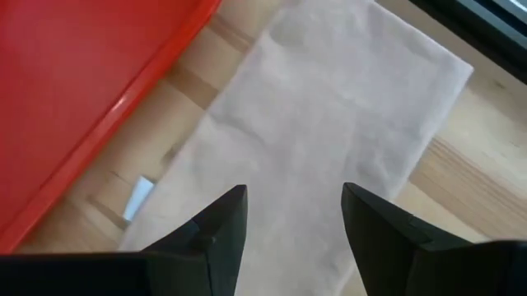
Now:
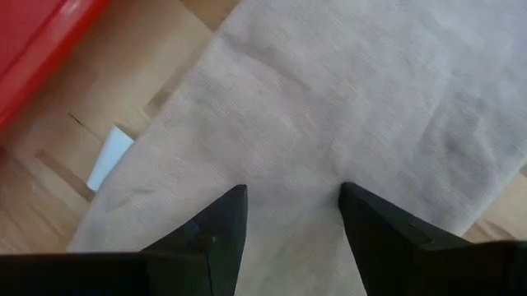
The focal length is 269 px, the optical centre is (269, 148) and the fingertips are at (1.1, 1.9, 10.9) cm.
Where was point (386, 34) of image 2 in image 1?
[312, 105]
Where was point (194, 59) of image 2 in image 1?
[192, 129]
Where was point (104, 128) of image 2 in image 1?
[134, 177]
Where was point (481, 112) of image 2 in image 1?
[376, 147]
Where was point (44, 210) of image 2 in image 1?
[90, 237]
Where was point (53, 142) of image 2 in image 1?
[98, 189]
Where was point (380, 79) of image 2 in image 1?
[312, 134]
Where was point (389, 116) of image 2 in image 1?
[320, 156]
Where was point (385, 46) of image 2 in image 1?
[312, 113]
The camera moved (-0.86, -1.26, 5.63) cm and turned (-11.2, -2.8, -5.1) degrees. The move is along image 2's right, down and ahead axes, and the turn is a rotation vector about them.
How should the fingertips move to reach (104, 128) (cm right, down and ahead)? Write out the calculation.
Same point in image 1: (134, 177)
Lens distortion: small
With the camera's turn undone = (134, 177) rotated by (11.2, 2.8, 5.1) degrees = (150, 113)
Shift in x = 150 - 104 = 46 px
Pixels from centre = 150 - 269 = -119 px
Depth = (focal length * move right - pixels from centre * move ahead) / shift = (269 * (-0.86) - (-119) * 5.63) / 46 = (-231.34 - (-669.97)) / 46 = 438.63 / 46 = 9.5 cm
Right of the camera = (x - centre x) * depth / focal length = (104 - 269) * 9.5 / 269 = -5.8 cm
Down from the camera = (y - centre y) * depth / focal length = (128 - 148) * 9.5 / 269 = -0.7 cm
From the fingertips = (right, down, depth) - fingertips = (-5.8, -0.7, 9.5) - (1.1, 1.9, 10.9) = (-6.9, -2.6, -1.4) cm
Between the fingers? no
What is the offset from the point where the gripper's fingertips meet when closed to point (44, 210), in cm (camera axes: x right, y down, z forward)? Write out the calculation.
Same point in image 1: (90, 237)
Lens distortion: small
With the camera's turn undone = (90, 237) rotated by (11.2, 2.8, 5.1) degrees = (110, 165)
Shift in x = 110 - 44 = 66 px
Pixels from centre = 110 - 269 = -159 px
Depth = (focal length * move right - pixels from centre * move ahead) / shift = (269 * (-0.86) - (-159) * 5.63) / 66 = (-231.34 - (-895.17)) / 66 = 663.83 / 66 = 10.1 cm
Right of the camera ~ -8.6 cm
Down from the camera ~ 2.4 cm
From the fingertips = (right, down, depth) - fingertips = (-8.6, 2.4, 10.1) - (1.1, 1.9, 10.9) = (-9.7, 0.5, -0.8) cm
Between the fingers? no
